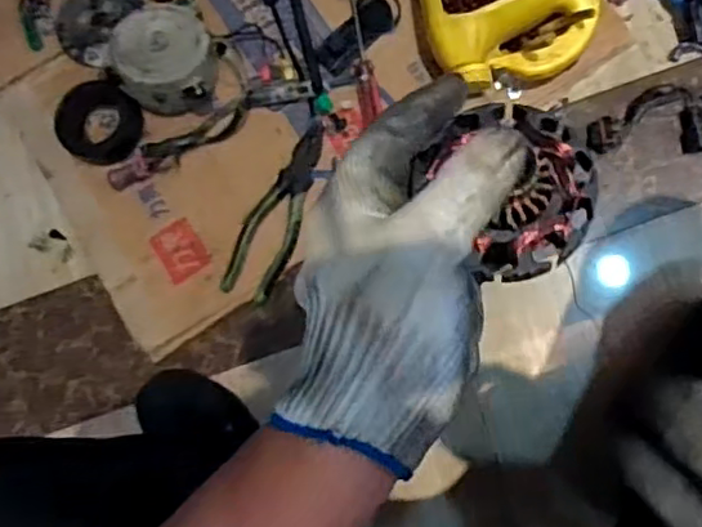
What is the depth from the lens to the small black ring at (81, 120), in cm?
84.6
